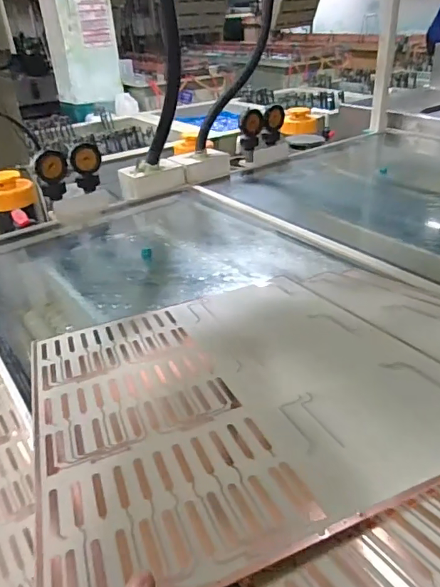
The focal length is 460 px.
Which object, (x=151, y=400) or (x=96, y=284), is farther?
(x=96, y=284)

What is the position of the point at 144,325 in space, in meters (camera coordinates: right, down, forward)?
(-0.115, 0.048, 0.705)

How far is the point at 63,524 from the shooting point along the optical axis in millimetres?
376

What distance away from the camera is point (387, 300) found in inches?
26.06

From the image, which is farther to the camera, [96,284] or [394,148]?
[394,148]

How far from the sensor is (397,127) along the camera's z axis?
66.59 inches

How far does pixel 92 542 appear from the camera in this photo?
0.356 m

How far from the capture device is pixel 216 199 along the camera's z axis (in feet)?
3.943

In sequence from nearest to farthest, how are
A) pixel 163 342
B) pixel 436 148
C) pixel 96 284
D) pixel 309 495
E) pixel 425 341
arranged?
pixel 309 495
pixel 425 341
pixel 163 342
pixel 96 284
pixel 436 148

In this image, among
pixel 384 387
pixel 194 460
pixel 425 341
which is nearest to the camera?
pixel 194 460

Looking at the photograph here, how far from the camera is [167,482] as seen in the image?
40.0cm

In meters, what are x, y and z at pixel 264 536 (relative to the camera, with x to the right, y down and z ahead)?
(0.033, 0.178, 0.339)

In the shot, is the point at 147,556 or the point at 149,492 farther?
the point at 149,492

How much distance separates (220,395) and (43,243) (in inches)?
29.87

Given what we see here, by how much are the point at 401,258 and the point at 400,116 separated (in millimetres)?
993

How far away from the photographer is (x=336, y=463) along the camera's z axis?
39.0cm

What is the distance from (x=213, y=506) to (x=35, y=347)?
41.4 cm

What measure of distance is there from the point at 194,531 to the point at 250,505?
0.048 m

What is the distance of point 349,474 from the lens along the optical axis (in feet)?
1.237

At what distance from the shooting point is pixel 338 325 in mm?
610

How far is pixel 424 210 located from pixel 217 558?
1075mm

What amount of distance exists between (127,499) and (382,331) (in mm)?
370

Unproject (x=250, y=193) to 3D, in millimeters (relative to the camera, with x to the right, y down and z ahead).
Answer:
(86, -279, 1289)
